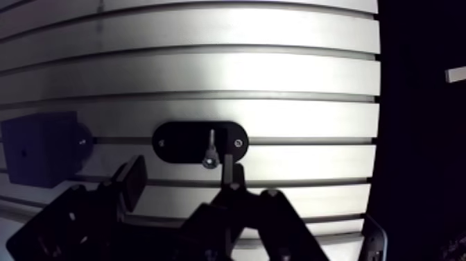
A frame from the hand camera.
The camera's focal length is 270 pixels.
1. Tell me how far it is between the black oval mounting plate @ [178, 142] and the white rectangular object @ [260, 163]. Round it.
4 in.
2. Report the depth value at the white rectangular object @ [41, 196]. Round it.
12 in.
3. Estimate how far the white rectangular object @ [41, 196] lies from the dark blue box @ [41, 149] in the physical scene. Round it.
6 in.
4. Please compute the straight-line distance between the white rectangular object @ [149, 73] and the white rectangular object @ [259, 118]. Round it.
5 in.
